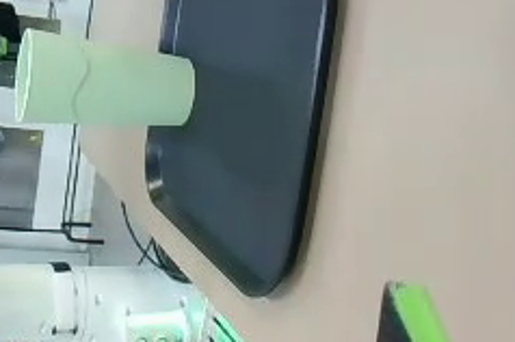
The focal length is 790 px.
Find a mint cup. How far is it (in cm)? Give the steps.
Location: (72, 81)
Edge pixels: (103, 125), (106, 45)
Size in pixels = √((106 − 103)² + (125 − 45)²) = 80 px
Actual size ≈ 7.2 cm
Depth = focal length × actual size ÷ size in pixels = 790 × 7.2 ÷ 80 = 71.1 cm
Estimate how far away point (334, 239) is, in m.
0.468
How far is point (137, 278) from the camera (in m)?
1.057
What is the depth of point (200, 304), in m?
1.011
